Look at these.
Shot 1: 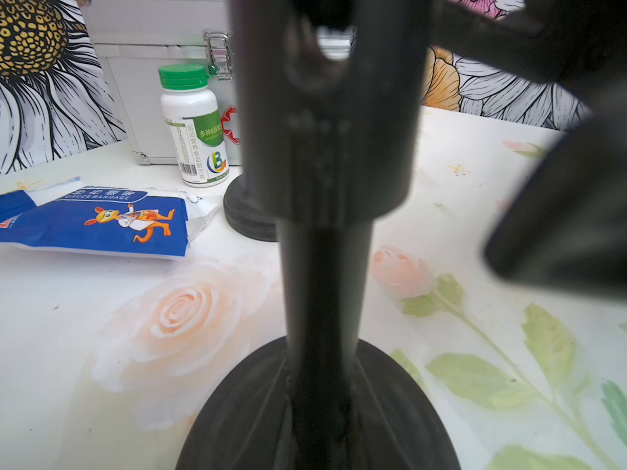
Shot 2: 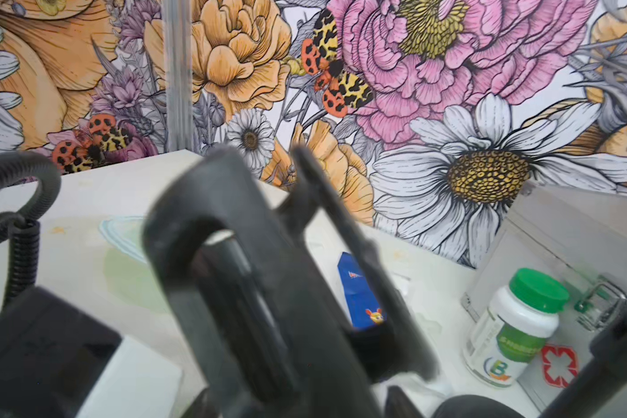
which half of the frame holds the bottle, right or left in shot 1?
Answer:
Left.
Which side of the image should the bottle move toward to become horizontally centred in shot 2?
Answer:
Left.
